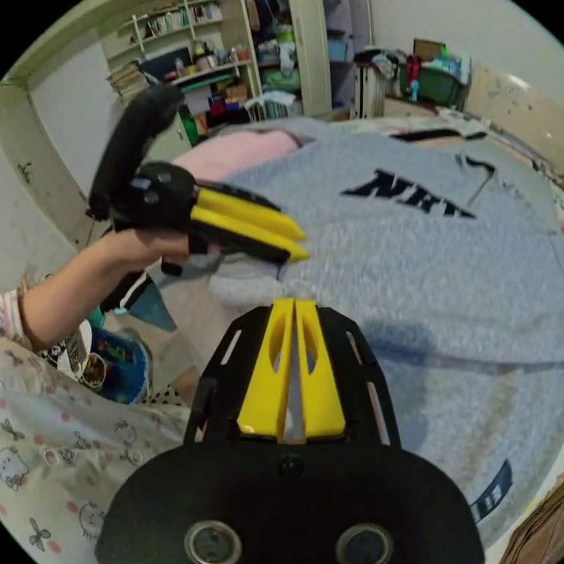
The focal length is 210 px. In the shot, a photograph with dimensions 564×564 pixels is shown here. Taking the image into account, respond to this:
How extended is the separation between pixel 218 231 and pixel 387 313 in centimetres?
16.7

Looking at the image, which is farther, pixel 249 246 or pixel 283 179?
pixel 283 179

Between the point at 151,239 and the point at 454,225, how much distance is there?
0.368 metres

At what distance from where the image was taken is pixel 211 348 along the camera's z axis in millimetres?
195

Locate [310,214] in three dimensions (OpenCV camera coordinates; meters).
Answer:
(0.038, -0.092, 0.277)

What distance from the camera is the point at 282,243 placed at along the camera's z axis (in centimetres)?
20.3

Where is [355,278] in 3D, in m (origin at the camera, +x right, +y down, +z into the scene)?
(0.076, -0.005, 0.208)

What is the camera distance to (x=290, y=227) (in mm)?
222

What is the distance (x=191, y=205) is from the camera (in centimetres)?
16.9

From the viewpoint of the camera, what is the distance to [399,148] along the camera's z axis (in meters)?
0.401

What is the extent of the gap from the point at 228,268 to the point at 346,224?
0.156 metres

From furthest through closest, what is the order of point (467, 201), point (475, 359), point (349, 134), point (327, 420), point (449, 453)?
point (349, 134) → point (467, 201) → point (475, 359) → point (449, 453) → point (327, 420)

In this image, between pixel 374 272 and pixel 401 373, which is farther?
pixel 374 272

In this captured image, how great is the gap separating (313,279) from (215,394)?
163 millimetres

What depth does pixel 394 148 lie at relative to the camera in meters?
0.404

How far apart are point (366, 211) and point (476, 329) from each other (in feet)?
0.656

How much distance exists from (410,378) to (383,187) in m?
0.289

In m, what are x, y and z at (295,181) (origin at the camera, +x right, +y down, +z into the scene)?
(0.021, -0.171, 0.337)

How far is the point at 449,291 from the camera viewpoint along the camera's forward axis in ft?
0.594

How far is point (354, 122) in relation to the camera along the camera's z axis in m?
0.698

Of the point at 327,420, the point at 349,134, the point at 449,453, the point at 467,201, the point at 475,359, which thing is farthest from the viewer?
the point at 349,134

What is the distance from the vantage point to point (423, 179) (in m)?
0.313

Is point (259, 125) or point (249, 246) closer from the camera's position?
point (249, 246)
